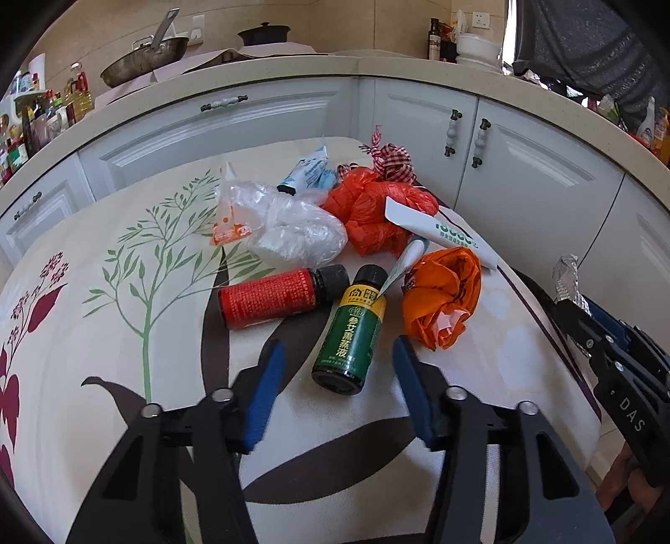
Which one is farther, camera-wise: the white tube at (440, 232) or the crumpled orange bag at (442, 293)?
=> The white tube.
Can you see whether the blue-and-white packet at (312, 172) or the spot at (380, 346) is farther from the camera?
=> The blue-and-white packet at (312, 172).
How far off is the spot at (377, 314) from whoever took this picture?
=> 12.2 cm.
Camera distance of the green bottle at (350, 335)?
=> 10.9 cm.
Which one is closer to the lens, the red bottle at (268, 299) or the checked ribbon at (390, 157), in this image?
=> The red bottle.
